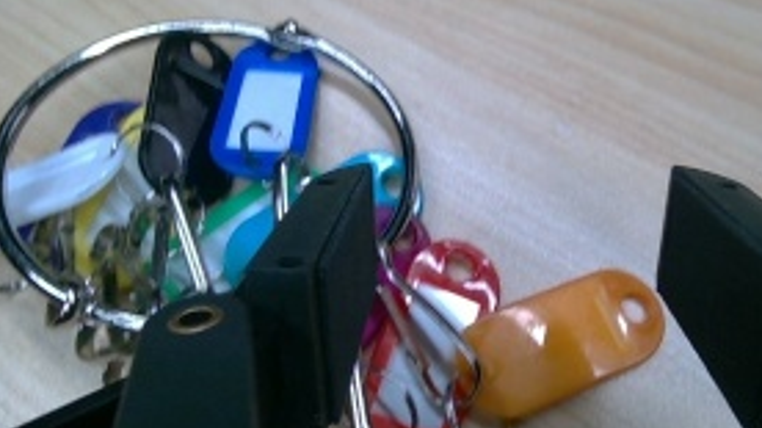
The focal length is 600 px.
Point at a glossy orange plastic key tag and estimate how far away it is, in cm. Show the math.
Location: (575, 335)
Edges: (541, 294), (583, 387)
Apparent size = √((583 − 541)² + (387 − 294)²) = 102 px
Real size ≈ 2.1 cm
Distance = focal length × real size ÷ apparent size = 600 × 2.1 ÷ 102 = 12.4 cm
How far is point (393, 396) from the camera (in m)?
0.12
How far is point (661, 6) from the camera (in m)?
0.18
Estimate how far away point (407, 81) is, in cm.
16.1
